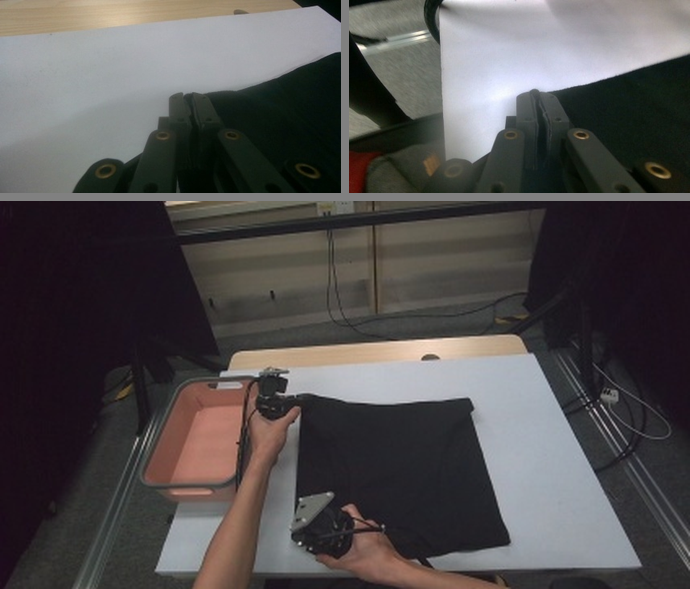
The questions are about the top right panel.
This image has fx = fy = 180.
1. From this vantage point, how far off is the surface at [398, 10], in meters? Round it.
1.18 meters
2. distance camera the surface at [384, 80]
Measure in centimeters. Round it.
93 centimeters
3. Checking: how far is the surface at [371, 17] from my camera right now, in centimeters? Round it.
115 centimeters
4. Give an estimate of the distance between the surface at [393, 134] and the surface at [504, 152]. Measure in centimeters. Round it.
31 centimeters
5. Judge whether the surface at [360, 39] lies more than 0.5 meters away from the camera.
Yep
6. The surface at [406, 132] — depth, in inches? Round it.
11 inches
